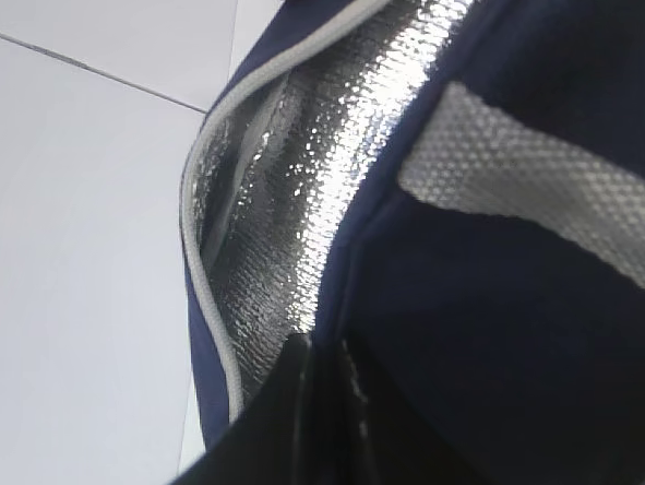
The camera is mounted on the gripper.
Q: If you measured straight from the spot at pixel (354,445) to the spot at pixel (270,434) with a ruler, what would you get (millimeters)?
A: 12 millimeters
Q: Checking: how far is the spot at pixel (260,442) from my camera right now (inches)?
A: 3.0 inches
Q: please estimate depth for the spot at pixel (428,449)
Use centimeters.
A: 7.5 centimeters
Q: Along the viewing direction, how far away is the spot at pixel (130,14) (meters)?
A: 0.381 meters
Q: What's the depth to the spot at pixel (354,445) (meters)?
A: 0.079 meters
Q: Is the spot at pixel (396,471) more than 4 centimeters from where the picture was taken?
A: yes
